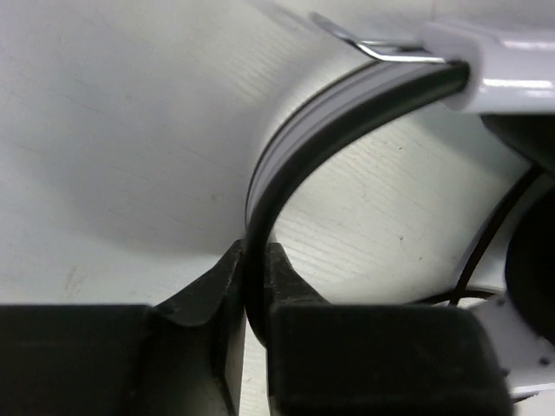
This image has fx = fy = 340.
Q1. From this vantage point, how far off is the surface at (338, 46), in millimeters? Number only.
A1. 123

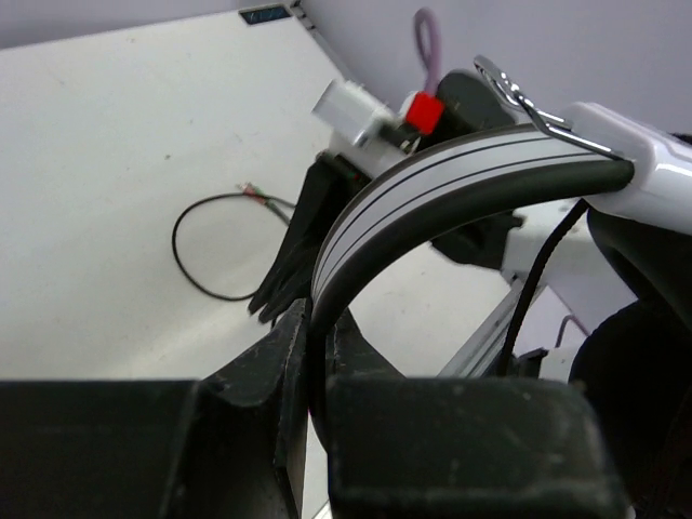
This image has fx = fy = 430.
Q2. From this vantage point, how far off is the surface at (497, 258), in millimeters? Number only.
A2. 366

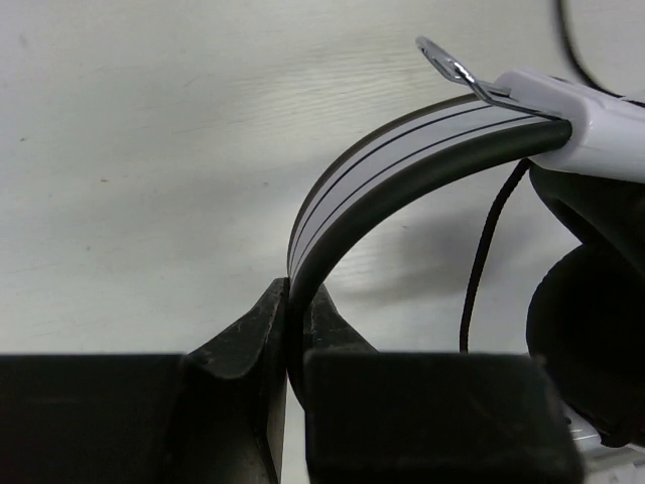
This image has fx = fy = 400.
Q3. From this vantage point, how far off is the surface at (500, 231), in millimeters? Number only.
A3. 272

